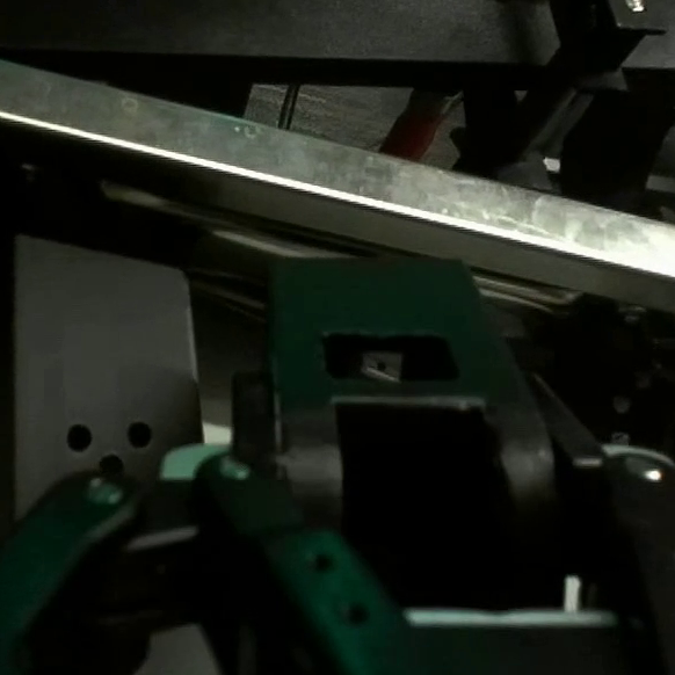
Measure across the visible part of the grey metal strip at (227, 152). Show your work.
Actual span ≈ 2.3 cm
Edges: (215, 207), (236, 118)
Span in the image = √((236 - 215)² + (207 - 118)²) = 91 px
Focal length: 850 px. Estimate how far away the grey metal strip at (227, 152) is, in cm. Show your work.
Distance = focal length × actual span / span in the image = 850 × 2.3 / 91 = 21.5 cm
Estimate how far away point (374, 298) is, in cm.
16.3
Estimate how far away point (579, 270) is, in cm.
22.4
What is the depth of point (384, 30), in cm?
31.0
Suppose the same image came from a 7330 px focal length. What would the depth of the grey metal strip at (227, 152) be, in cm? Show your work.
Distance = focal length × actual span / span in the image = 7330 × 2.3 / 91 = 185.3 cm
